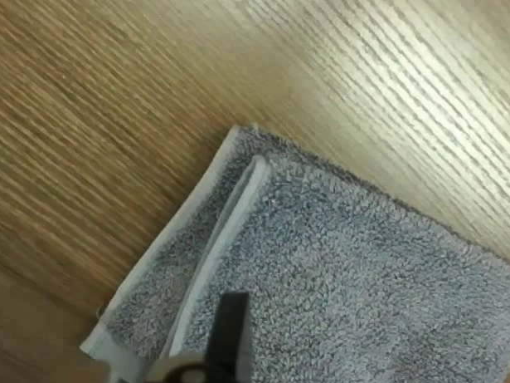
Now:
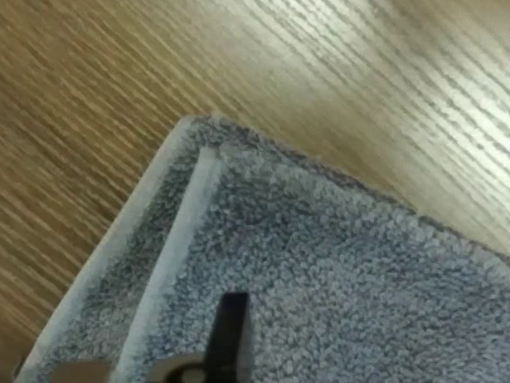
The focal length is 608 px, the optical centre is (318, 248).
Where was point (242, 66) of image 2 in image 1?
[272, 87]
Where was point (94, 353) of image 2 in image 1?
[161, 297]
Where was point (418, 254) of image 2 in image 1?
[395, 228]
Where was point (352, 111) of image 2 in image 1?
[351, 123]
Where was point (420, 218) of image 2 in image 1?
[393, 201]
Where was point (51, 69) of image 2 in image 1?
[127, 84]
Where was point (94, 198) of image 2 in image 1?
[158, 183]
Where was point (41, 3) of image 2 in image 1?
[119, 32]
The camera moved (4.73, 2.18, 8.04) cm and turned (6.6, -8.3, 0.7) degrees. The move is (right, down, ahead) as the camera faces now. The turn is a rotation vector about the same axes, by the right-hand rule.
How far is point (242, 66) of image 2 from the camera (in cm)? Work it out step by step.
In image 1: (272, 87)
Lens distortion: small
Corrected for the turn = (272, 87) rotated by (-6.6, 8.3, -0.7) degrees = (359, 160)
Disparity in x = 359 - 242 = 117 px
Pixels from centre = 359 - 318 = 41 px
Depth = (focal length * move right - pixels from centre * move ahead) / disparity = (608 * 4.73 - 41 * 8.04) / 117 = (2875.84 - 329.64) / 117 = 2546.2 / 117 = 21.8 cm
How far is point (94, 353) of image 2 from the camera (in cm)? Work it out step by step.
In image 1: (161, 297)
Lens distortion: small
Corrected for the turn = (161, 297) rotated by (-6.6, 8.3, -0.7) degrees = (252, 368)
Disparity in x = 252 - 94 = 158 px
Pixels from centre = 252 - 318 = -66 px
Depth = (focal length * move right - pixels from centre * move ahead) / disparity = (608 * 4.73 - (-66) * 8.04) / 158 = (2875.84 - (-530.64)) / 158 = 3406.48 / 158 = 21.6 cm
